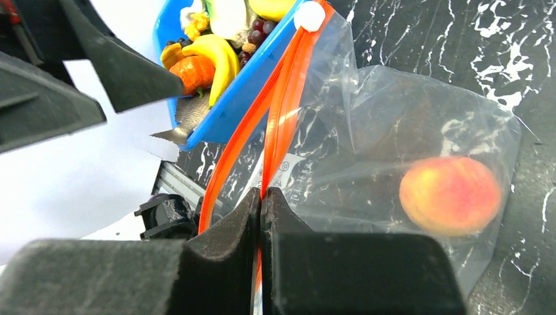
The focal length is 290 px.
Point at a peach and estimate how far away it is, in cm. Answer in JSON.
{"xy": [450, 193], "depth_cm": 28.9}
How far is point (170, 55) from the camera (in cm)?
48.6
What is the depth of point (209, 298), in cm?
5.4
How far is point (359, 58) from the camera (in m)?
0.40
